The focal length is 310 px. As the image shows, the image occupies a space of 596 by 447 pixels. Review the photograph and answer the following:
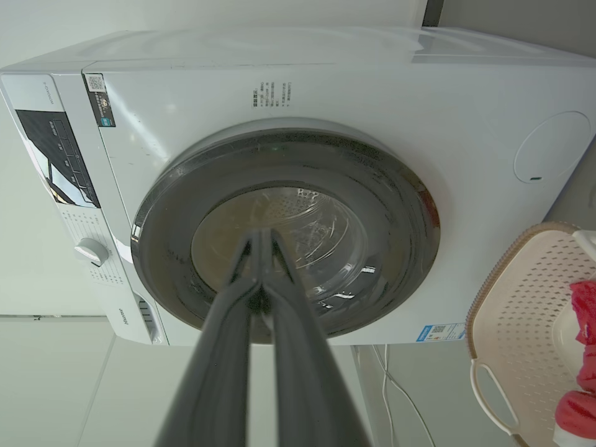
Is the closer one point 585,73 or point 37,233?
point 585,73

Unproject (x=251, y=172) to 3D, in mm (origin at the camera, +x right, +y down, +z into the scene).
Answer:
(-62, -66, 394)

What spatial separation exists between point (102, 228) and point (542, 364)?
2.554 ft

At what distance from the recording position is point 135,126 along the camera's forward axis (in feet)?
1.25

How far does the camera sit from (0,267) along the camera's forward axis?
1.23 metres

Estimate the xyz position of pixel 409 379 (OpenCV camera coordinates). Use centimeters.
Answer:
(39.0, 55.2, 114.1)

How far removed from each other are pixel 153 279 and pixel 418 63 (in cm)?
49.6

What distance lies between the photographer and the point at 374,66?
1.234 feet

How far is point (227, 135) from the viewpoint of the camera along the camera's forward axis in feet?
1.21

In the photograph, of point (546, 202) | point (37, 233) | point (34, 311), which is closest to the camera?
point (546, 202)

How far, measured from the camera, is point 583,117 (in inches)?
18.11

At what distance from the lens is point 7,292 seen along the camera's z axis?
1329mm

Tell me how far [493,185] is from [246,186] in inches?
15.05

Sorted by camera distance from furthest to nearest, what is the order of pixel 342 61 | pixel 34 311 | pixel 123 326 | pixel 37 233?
pixel 34 311
pixel 37 233
pixel 123 326
pixel 342 61

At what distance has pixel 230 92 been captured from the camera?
368 mm

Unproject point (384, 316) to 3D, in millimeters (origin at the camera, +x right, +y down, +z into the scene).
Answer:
(184, 201, 695)

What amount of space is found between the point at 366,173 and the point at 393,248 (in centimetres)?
15.8

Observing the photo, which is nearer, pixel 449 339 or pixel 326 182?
pixel 326 182

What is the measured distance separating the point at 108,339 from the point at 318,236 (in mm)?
1366

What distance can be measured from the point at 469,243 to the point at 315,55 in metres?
0.41

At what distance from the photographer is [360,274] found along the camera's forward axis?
0.58 m

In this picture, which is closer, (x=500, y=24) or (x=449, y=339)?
(x=500, y=24)

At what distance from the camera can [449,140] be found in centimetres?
45.0
